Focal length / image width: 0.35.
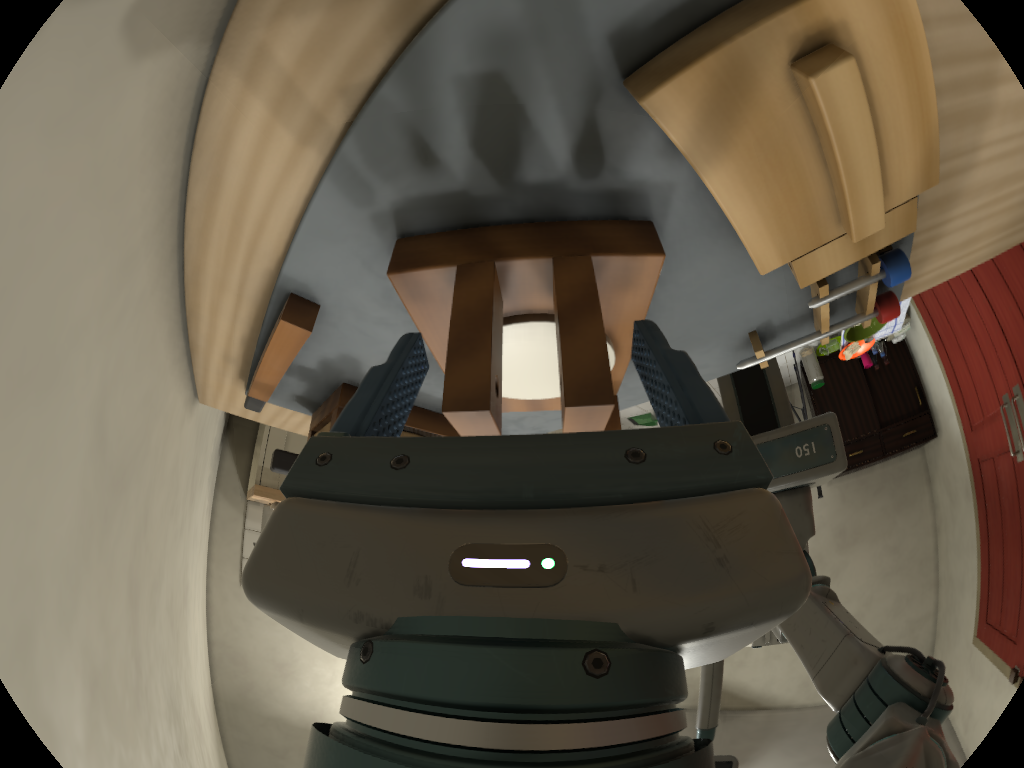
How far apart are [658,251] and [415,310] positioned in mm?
134

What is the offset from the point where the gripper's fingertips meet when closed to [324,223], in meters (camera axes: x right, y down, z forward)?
(-0.110, -0.069, 0.000)

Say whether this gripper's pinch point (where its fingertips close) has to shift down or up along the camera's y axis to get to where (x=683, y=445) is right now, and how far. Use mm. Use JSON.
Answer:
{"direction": "down", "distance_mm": 32}

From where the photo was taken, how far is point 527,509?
64 mm

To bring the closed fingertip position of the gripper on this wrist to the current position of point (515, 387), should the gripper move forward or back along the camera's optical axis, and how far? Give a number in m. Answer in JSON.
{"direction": "forward", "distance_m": 0.112}

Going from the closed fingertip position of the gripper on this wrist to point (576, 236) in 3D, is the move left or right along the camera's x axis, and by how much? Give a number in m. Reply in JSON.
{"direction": "right", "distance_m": 0.024}

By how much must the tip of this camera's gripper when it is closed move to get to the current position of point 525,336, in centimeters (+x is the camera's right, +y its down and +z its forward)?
(0.1, -1.0, 4.7)

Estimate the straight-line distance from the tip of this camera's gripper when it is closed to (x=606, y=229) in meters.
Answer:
0.07

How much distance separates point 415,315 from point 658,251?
0.449 feet

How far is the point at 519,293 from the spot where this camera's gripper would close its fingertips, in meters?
0.04

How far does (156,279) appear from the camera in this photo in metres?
0.14

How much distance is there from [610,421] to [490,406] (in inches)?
7.45

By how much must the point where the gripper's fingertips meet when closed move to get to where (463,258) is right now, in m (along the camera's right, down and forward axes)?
(-0.031, -0.042, 0.001)

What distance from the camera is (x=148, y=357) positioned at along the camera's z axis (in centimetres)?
17.2

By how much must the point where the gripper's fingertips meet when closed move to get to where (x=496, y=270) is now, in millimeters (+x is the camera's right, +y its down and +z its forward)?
(-15, -36, 3)

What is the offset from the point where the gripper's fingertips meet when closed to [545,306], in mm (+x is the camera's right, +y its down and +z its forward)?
(11, -24, 30)

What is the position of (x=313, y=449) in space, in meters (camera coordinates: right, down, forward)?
(-0.050, 0.017, 0.079)

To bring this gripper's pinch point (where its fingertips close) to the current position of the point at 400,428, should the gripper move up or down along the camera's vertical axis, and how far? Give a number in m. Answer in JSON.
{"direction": "down", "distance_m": 0.036}

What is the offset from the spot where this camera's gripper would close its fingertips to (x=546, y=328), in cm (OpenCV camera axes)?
(1.3, -1.3, 4.0)

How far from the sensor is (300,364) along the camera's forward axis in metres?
0.31
